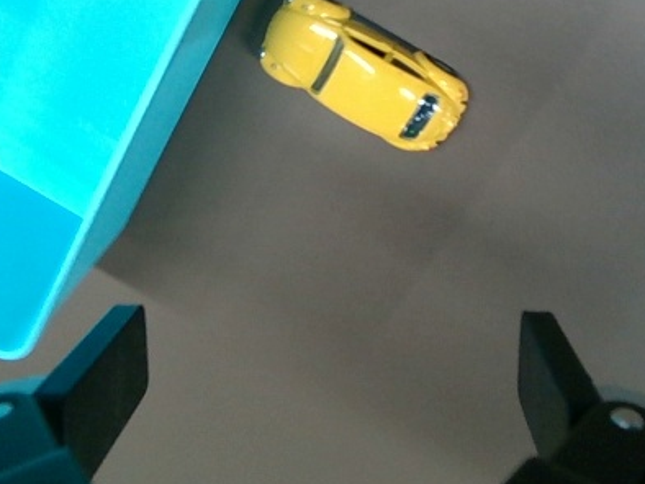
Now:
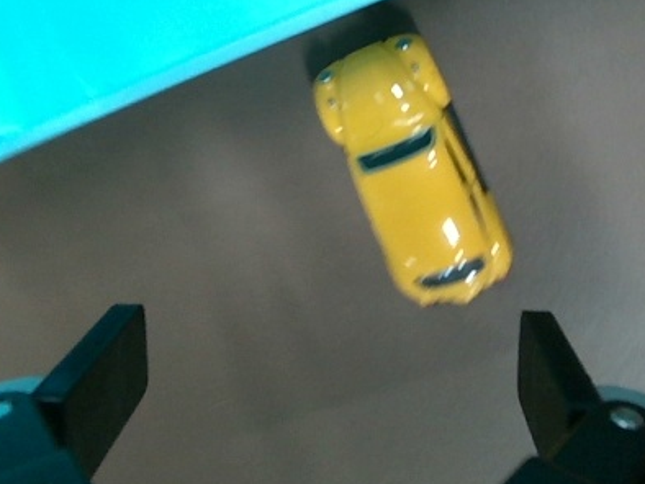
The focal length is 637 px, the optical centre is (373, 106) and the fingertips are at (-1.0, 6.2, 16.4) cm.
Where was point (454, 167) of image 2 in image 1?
[369, 51]
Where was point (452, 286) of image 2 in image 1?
[430, 122]
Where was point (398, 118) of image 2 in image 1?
[319, 46]
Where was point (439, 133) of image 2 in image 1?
[345, 37]
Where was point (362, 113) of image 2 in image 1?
[296, 59]
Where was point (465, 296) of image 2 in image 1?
[448, 123]
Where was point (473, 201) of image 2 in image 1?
[400, 64]
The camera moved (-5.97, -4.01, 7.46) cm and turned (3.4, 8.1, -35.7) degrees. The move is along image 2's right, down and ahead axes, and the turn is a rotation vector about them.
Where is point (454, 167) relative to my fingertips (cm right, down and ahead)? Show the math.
In image 1: (369, 51)
Lens distortion: small
With the camera's turn undone = (369, 51) rotated by (-3.4, -8.1, 35.7) degrees = (306, 67)
Disparity in x = 306 − 454 = -148 px
Pixels from centre = 306 − 373 = -67 px
Depth = (focal length × move right − pixels from centre × move ahead) ÷ disparity = (637 × (-5.97) − (-67) × 7.46) ÷ (-148) = (-3802.89 − (-499.82)) ÷ (-148) = -3303.07 ÷ (-148) = 22.3 cm
Right of the camera = (x − centre x) × depth ÷ focal length = (454 − 373) × 22.3 ÷ 637 = 2.8 cm
Down from the camera = (y − centre y) × depth ÷ focal length = (167 − 106) × 22.3 ÷ 637 = 2.1 cm
Offset = (right, down, depth) − fingertips = (2.8, 2.1, 22.3) − (-1.0, 6.2, 16.4) = (3.8, -4.1, 5.9) cm
Is that point where the fingertips would close? no
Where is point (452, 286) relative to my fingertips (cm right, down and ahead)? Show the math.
In image 1: (430, 122)
Lens distortion: small
With the camera's turn undone = (430, 122) rotated by (-3.4, -8.1, 35.7) degrees = (314, 161)
Disparity in x = 314 − 452 = -138 px
Pixels from centre = 314 − 373 = -59 px
Depth = (focal length × move right − pixels from centre × move ahead) ÷ disparity = (637 × (-5.97) − (-59) × 7.46) ÷ (-138) = (-3802.89 − (-440.14)) ÷ (-138) = -3362.75 ÷ (-138) = 24.4 cm
Right of the camera = (x − centre x) × depth ÷ focal length = (452 − 373) × 24.4 ÷ 637 = 3.0 cm
Down from the camera = (y − centre y) × depth ÷ focal length = (286 − 106) × 24.4 ÷ 637 = 6.9 cm
Offset = (right, down, depth) − fingertips = (3.0, 6.9, 24.4) − (-1.0, 6.2, 16.4) = (4.0, 0.7, 8.0) cm
Is that point where the fingertips would close? no
